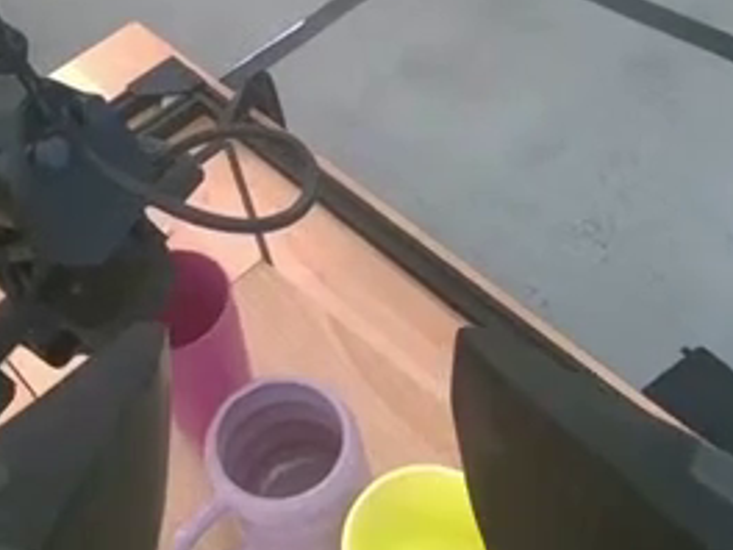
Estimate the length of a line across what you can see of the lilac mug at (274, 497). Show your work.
Real size ≈ 7.8 cm
Opposite edges: (208, 476), (343, 520)
Size in the image = √((343 − 208)² + (520 − 476)²) = 142 px
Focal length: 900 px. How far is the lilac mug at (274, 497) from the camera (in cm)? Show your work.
Distance from the camera = focal length × real size / size in the image = 900 × 7.8 / 142 = 49.4 cm
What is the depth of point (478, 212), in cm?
191.8
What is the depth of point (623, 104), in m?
2.022
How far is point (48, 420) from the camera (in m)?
0.079
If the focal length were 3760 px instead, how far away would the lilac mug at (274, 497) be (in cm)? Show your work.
Distance from the camera = focal length × real size / size in the image = 3760 × 7.8 / 142 = 206.5 cm
